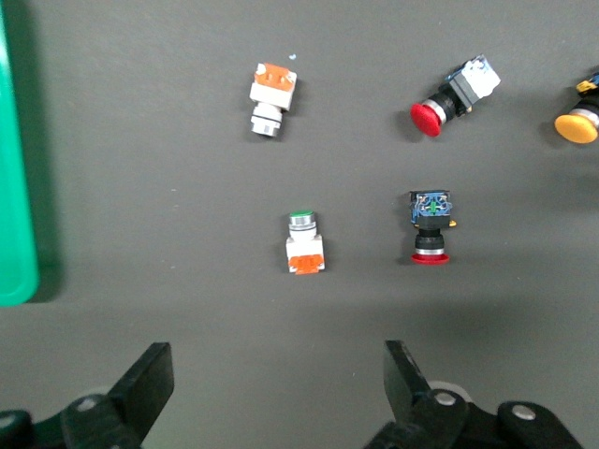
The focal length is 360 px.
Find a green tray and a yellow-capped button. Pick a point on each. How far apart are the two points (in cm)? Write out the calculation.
Green tray: pixel (20, 276), depth ~ 39.3 cm
Yellow-capped button: pixel (577, 128), depth ~ 34.7 cm
Offset in the image plane ~ 59.3 cm
Depth offset = 39.3 - 34.7 = 4.6 cm
Distance = sqrt(offset in the image plane**2 + depth offset**2) = sqrt(59.3**2 + 4.6**2) = 59.5 cm
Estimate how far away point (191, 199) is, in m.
0.388
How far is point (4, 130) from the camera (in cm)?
34.2
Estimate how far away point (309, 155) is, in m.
0.378
